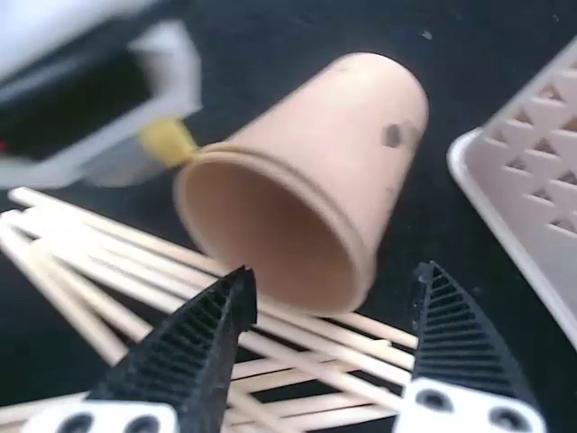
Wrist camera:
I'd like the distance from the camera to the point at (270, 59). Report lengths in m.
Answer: Looks like 0.210 m.
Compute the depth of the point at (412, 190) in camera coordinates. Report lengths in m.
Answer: About 0.199 m.
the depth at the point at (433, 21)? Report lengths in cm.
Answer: Around 23.6 cm.
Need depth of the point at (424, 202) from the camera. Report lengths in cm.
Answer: It's 19.8 cm away.
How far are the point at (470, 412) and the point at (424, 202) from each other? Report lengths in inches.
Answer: Roughly 5.3 in in a straight line.
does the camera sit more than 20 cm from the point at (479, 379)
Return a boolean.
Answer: False
